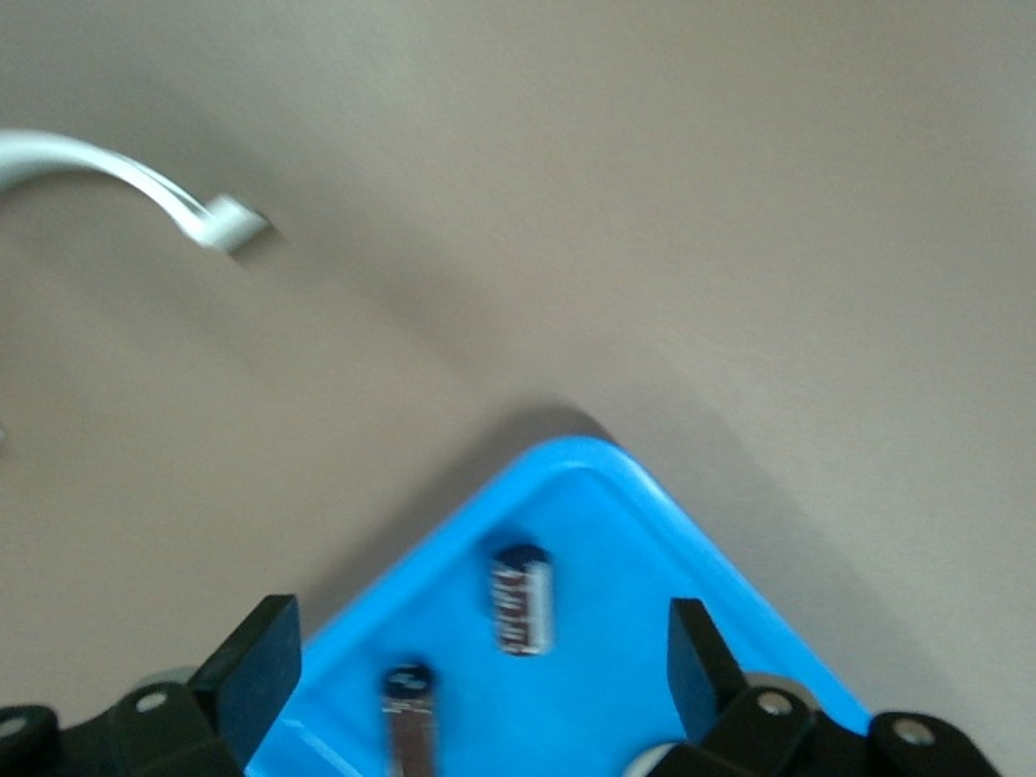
- If you packed items into a bag while scanning the picture left to right, would the white curved strip go in after the dark cylindrical electrolytic capacitor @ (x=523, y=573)?
- No
- Between the white curved strip and the dark cylindrical electrolytic capacitor, which has the smaller pixel column number, counting from the image's left edge: the white curved strip or the dark cylindrical electrolytic capacitor?
- The white curved strip
- Which of the dark cylindrical electrolytic capacitor or the white curved strip would a wiper moving downward from the image's top border reach sooner?
- The white curved strip
